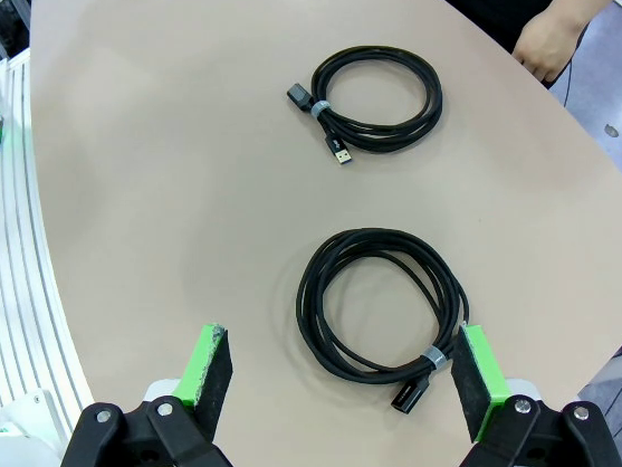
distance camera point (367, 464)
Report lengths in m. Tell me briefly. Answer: From the viewpoint of this photo, point (367, 464) is 0.276 meters away.
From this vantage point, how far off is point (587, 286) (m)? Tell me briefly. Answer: Looking through the camera, point (587, 286) is about 0.321 meters away.
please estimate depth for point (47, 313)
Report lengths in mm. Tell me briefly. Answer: Point (47, 313) is at a depth of 486 millimeters.
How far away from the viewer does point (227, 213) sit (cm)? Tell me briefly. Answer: The distance between the lens and point (227, 213) is 36.9 centimeters.
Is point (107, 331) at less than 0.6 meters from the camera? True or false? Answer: True
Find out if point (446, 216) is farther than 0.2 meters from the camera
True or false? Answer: True
